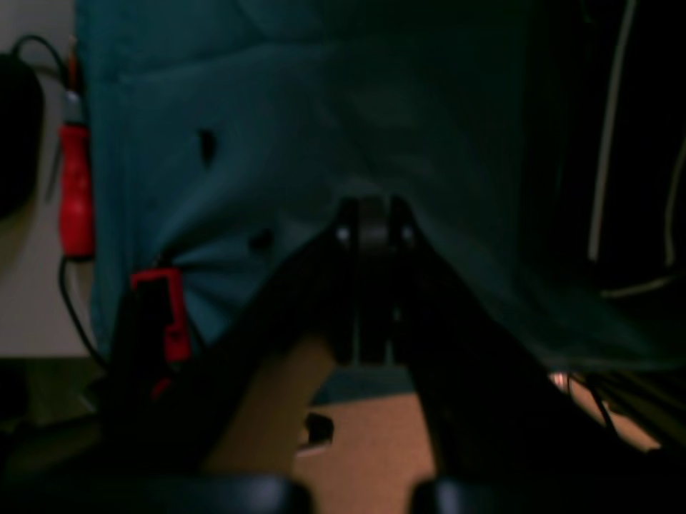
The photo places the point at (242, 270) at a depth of 230 mm.
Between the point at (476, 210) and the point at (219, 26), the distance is 179 mm.
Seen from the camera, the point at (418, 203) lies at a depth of 195 mm.
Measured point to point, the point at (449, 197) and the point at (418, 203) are 16 mm apart.
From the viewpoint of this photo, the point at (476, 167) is 185 mm away.
